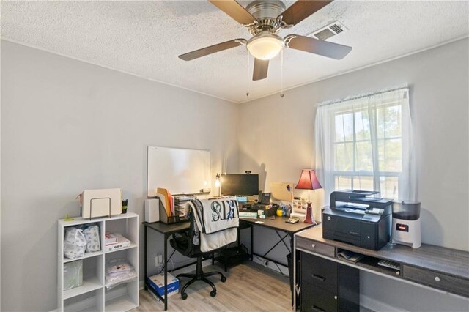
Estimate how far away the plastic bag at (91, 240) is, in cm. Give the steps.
Endpoints: (90, 224), (94, 252)
True size ≈ 25.4 cm
Size in the image = sqrt((94 - 90)^2 + (252 - 224)^2) = 28 px
Focal length ≈ 240 px
Depth = focal length * true size / size in the image = 240 * 25.4 / 28 = 217.7 cm
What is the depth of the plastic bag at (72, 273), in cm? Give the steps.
Endpoints: (73, 261), (72, 288)
True size ≈ 24.9 cm
Size in the image = sqrt((73 - 72)^2 + (288 - 261)^2) = 27 px
Depth = focal length * true size / size in the image = 240 * 24.9 / 27 = 221.3 cm
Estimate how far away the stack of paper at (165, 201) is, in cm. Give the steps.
Endpoints: (158, 187), (173, 215)
True size ≈ 35.7 cm
Size in the image = sqrt((173 - 158)^2 + (215 - 187)^2) = 32 px
Depth = focal length * true size / size in the image = 240 * 35.7 / 32 = 267.8 cm
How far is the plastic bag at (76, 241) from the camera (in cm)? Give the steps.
Endpoints: (75, 227), (75, 259)
True size ≈ 28.0 cm
Size in the image = 259 - 227 = 32 px
Depth = focal length * true size / size in the image = 240 * 28.0 / 32 = 210.0 cm
